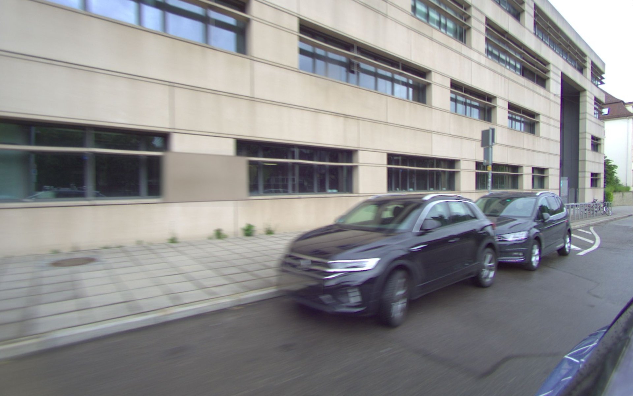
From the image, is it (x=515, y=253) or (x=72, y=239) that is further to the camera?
(x=72, y=239)

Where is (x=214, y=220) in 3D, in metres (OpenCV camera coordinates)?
(-2.82, 0.72, 9.47)

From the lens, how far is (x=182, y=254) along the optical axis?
7469mm

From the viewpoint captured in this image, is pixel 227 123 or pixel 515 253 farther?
pixel 227 123

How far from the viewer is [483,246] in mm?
5246

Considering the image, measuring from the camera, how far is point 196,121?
9098 millimetres

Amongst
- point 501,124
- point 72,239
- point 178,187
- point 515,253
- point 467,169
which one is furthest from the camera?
point 501,124

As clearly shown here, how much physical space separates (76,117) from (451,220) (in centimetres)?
808

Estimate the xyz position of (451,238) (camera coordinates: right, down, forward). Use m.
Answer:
(2.03, 0.62, 4.77)

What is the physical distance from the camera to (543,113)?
26562mm

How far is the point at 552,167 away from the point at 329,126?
84.4 feet

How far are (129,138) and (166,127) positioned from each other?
99 cm

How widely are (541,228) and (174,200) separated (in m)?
8.80

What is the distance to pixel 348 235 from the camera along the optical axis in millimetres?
4465

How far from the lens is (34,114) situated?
6.93 metres

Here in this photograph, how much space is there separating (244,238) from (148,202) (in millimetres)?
2803

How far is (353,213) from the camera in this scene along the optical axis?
5.50 m

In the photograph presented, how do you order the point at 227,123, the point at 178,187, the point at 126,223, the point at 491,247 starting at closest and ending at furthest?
the point at 491,247
the point at 126,223
the point at 178,187
the point at 227,123

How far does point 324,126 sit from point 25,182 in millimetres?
8993

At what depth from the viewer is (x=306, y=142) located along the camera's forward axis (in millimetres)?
11485

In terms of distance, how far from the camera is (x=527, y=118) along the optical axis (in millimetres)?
25882

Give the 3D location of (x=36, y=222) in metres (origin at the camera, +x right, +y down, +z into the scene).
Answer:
(-5.89, 0.58, 6.99)

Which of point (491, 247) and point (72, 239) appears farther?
point (72, 239)
